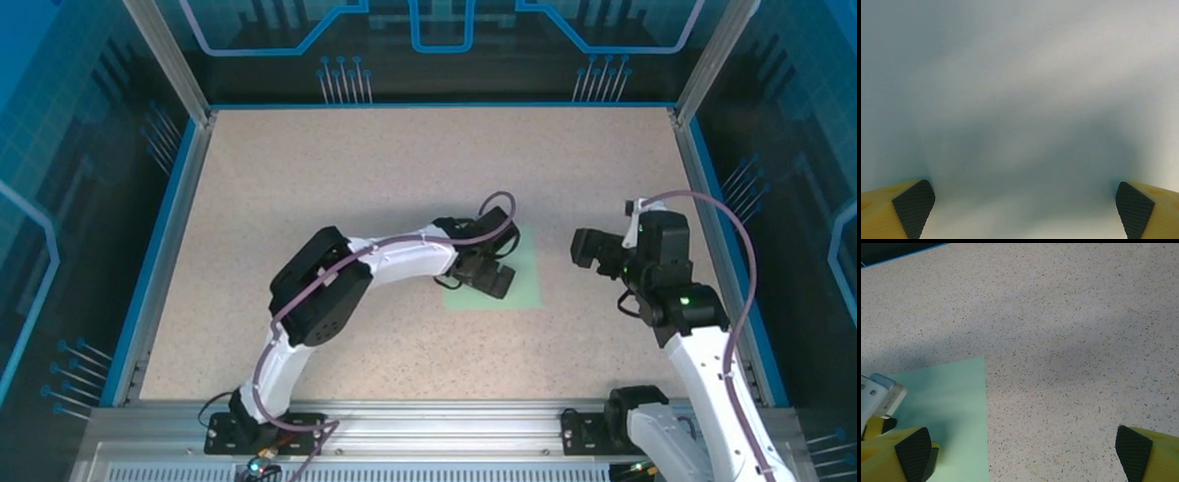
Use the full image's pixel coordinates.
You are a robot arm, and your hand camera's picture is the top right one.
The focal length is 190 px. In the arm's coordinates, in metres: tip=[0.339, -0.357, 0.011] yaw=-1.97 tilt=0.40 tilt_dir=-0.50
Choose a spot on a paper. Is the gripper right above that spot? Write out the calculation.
Paper: pixel (1020, 99)
Where the gripper would land: (1022, 190)
Gap right in the image: about -0.002 m
Gap up in the image: about 0.043 m
Image right, in the arm's axes = (cos(yaw), sin(yaw)) = (cos(-1.97), sin(-1.97)) = (-0.389, -0.921)
Image up, in the arm's axes = (-sin(yaw), cos(yaw)) = (0.921, -0.389)
Move = gap right * image right + gap up * image up = -0.002 * (-0.389, -0.921) + 0.043 * (0.921, -0.389) = (0.040, -0.015) m
Goal = tip + move = (0.339, -0.357) + (0.040, -0.015) = (0.379, -0.372) m
Length of the move = sqrt(0.040^2 + (-0.015)^2) = 0.043 m
Lined up (within 0.02 m)? 0.043 >= 0.02, so no
